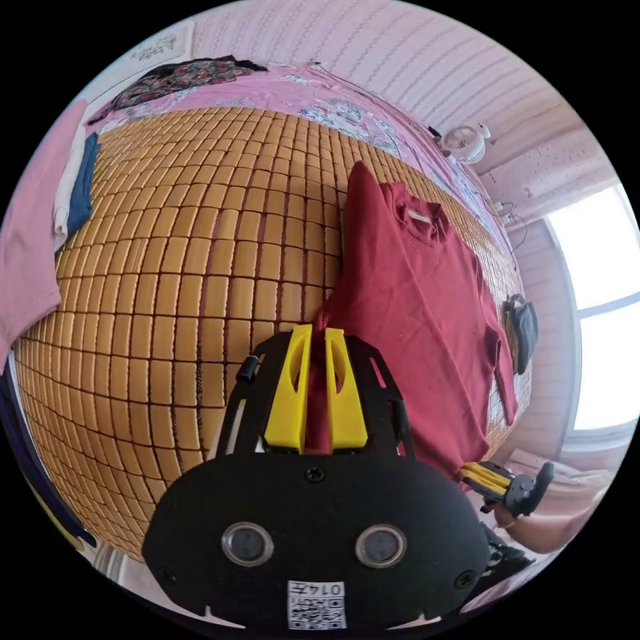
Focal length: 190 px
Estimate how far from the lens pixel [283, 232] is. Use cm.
24.1cm
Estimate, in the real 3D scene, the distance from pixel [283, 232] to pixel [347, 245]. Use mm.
93mm
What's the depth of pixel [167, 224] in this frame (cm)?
18.0cm
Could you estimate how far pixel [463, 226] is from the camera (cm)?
53.0cm
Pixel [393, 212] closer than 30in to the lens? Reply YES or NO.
YES
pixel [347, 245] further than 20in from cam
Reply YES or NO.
NO
